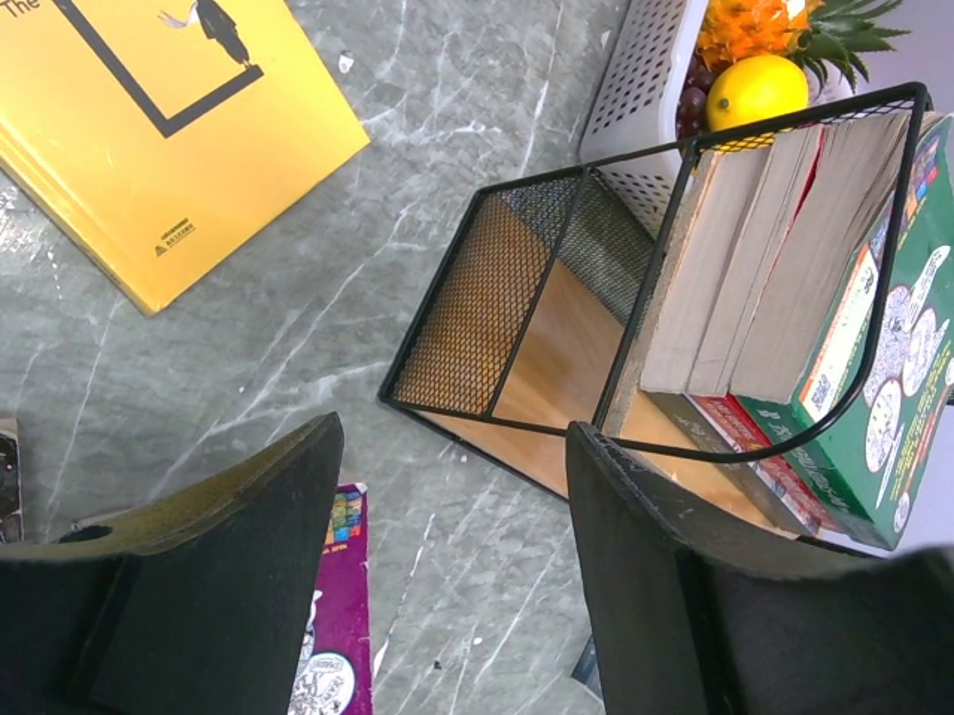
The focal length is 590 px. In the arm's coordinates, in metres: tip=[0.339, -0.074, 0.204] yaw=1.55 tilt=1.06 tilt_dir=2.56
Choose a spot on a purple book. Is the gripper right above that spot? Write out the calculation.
Purple book: pixel (333, 681)
Going straight down, the gripper lands at: (200, 381)
Gap right in the picture: about 0.059 m
Gap up in the picture: about -0.166 m
Picture right, in the arm's axes = (cos(yaw), sin(yaw)) = (cos(1.55), sin(1.55)) = (0.021, 1.000)
Picture up, in the arm's axes = (-sin(yaw), cos(yaw)) = (-1.000, 0.021)
Move = gap right * picture right + gap up * picture up = 0.059 * (0.021, 1.000) + (-0.166) * (-1.000, 0.021) = (0.167, 0.056) m
New position = tip + move = (0.339, -0.074) + (0.167, 0.056) = (0.506, -0.018) m
Distance to move = sqrt(0.167^2 + 0.056^2) = 0.176 m
Lined up (within 0.02 m)? 0.176 >= 0.02, so no
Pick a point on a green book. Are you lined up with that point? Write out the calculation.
Green book: pixel (862, 468)
Going straight down, the gripper lands at: (200, 381)
Gap right in the picture: about 0.208 m
Gap up in the picture: about -0.034 m
Picture right, in the arm's axes = (cos(yaw), sin(yaw)) = (cos(1.55), sin(1.55)) = (0.021, 1.000)
Picture up, in the arm's axes = (-sin(yaw), cos(yaw)) = (-1.000, 0.021)
Move = gap right * picture right + gap up * picture up = 0.208 * (0.021, 1.000) + (-0.034) * (-1.000, 0.021) = (0.038, 0.207) m
New position = tip + move = (0.339, -0.074) + (0.038, 0.207) = (0.377, 0.133) m
Distance to move = sqrt(0.038^2 + 0.207^2) = 0.210 m
Lined up (within 0.02 m)? 0.210 >= 0.02, so no
